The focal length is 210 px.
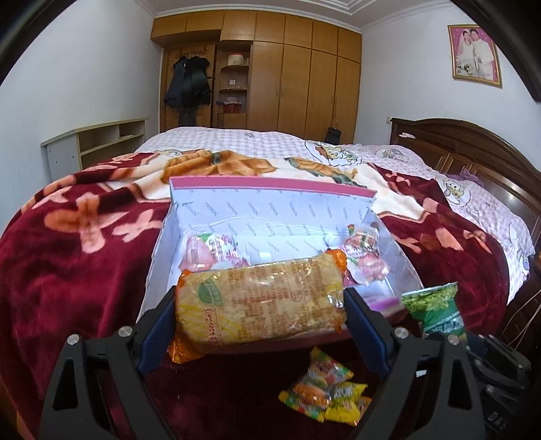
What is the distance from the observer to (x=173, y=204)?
0.237 m

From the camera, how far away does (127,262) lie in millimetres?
202

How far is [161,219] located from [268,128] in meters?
2.665

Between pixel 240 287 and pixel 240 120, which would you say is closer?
pixel 240 287

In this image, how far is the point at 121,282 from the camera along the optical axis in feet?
0.591

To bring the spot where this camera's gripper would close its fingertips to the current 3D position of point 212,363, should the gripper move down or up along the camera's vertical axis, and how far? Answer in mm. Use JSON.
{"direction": "down", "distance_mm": 83}

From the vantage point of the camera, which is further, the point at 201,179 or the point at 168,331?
the point at 201,179

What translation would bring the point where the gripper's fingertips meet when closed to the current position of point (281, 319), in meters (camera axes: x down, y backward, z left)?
(0.006, 0.040, -0.009)

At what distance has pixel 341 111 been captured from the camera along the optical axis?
2.472m

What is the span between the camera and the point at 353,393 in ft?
0.432

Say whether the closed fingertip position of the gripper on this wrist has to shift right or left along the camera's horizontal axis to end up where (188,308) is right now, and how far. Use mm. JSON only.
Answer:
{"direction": "left", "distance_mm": 35}

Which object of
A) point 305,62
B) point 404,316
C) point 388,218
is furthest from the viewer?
point 305,62

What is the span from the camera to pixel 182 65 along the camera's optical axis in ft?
7.179

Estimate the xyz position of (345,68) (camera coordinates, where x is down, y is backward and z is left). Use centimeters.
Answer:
(-235.0, -212.4, -121.2)

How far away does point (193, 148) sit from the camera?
78.5cm

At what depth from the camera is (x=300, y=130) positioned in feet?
8.543

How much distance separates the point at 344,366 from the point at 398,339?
0.474ft

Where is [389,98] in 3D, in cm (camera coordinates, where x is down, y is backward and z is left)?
(-159.6, -174.9, -152.8)

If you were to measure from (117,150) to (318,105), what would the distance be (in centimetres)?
252.7

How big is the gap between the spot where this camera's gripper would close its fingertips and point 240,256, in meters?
0.097

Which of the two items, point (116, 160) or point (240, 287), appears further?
point (116, 160)

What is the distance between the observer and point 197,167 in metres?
0.555

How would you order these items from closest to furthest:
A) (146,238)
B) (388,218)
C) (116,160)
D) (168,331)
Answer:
(168,331) < (146,238) < (388,218) < (116,160)

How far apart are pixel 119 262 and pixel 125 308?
0.065 metres

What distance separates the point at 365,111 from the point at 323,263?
3113 millimetres

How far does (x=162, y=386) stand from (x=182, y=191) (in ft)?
0.688

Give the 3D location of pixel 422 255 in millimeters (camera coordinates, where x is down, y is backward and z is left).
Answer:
(38, -262, -264)
